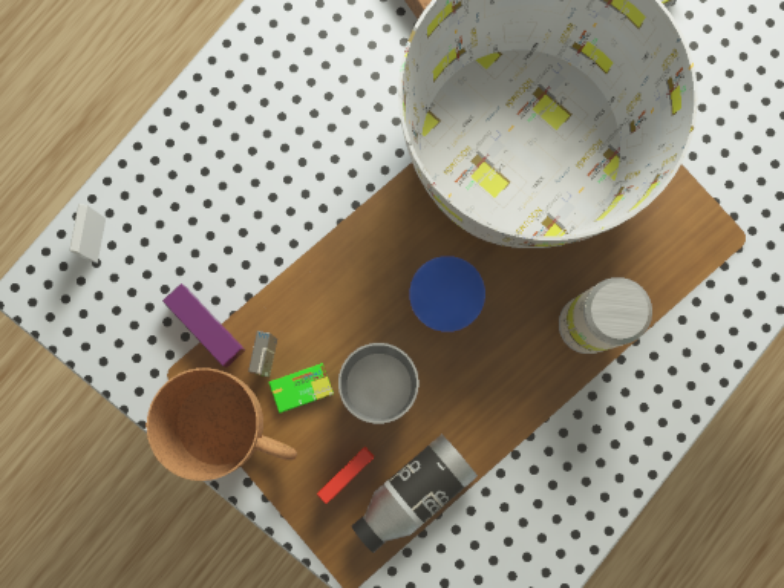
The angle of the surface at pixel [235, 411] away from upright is 90°.
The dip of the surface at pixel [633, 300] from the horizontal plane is 0°.
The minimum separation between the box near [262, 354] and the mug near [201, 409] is 1.0 centimeters.
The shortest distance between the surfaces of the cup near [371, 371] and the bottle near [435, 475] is 3.6 centimeters.
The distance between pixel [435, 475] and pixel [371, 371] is 11.5 centimeters.
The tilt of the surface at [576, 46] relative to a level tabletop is 80°.
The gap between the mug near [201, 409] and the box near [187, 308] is 0.8 centimeters.
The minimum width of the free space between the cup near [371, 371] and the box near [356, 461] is 2.3 centimeters.
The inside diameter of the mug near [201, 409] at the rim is 8.8 centimeters.
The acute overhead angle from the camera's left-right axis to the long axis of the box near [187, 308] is 47°.
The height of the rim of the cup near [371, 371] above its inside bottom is 8.3 centimeters.
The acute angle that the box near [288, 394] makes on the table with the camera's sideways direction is 19°.
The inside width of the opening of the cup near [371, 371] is 6.2 centimeters.
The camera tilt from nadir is 7°.
